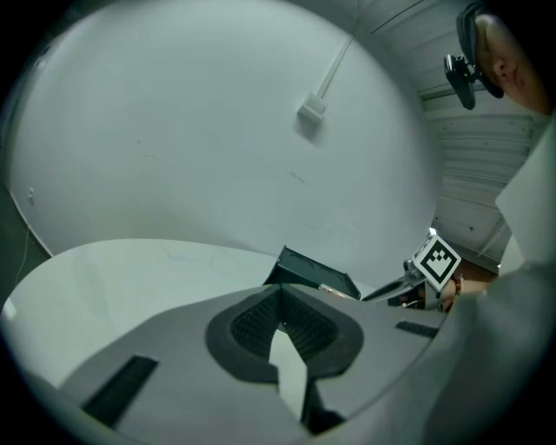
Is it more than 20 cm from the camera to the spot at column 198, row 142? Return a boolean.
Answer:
True
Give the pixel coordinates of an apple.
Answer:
I can't see the apple here.
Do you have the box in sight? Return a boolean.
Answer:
True
